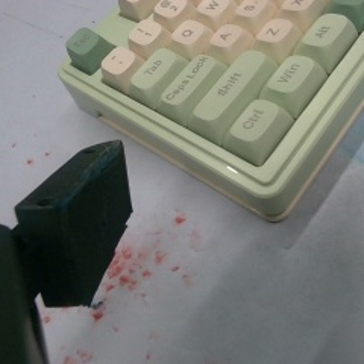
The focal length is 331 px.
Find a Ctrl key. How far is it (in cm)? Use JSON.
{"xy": [255, 132], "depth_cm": 11.5}
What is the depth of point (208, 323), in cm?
11.9
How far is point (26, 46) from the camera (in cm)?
25.6
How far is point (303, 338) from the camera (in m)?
0.107
